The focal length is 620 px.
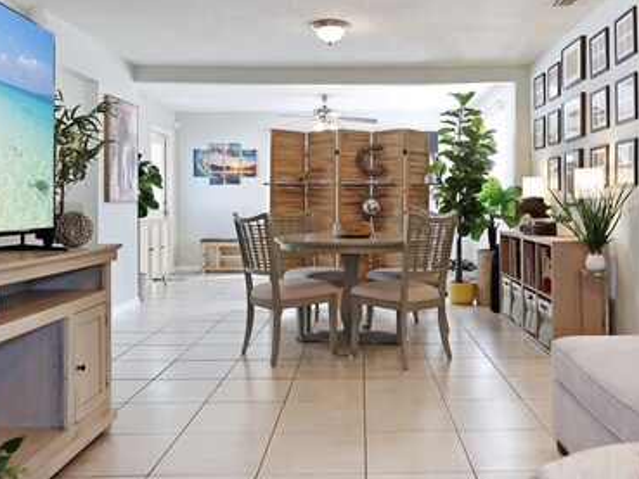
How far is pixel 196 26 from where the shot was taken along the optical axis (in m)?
4.98

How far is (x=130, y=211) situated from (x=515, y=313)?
395 cm

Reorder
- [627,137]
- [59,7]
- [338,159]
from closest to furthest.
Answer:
[627,137] < [59,7] < [338,159]

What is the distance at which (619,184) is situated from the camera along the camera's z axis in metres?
3.97

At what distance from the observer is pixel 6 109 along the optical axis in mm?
2433

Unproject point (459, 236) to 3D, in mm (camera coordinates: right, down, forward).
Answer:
(1348, -34, 5805)

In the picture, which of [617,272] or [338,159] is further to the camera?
[338,159]

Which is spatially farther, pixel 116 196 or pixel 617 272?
pixel 116 196

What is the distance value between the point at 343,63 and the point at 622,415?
498 cm

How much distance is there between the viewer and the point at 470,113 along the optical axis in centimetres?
610

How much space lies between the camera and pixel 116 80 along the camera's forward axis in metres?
6.06

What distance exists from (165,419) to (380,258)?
4.25 metres

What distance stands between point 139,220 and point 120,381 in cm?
410

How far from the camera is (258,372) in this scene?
374cm

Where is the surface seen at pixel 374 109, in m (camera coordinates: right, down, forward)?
(0.85, -1.97, 9.24)

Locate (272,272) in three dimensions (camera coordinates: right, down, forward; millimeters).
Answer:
(-284, 203, 3876)

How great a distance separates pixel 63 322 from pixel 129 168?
165 inches

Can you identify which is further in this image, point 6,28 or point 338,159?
point 338,159

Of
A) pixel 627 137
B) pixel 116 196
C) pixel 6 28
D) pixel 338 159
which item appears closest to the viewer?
pixel 6 28

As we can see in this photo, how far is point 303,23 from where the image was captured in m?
4.79

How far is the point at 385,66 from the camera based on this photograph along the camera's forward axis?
625 cm

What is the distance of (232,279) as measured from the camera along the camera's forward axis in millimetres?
8513

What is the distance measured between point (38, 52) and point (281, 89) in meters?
4.59
